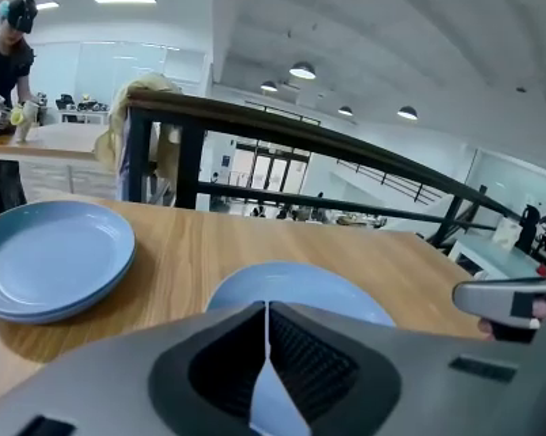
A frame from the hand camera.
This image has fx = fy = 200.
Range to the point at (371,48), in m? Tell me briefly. Approximately 3.22 m.
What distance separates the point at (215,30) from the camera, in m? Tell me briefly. Maybe 2.01 m.
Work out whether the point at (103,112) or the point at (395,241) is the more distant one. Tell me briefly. The point at (103,112), by depth.
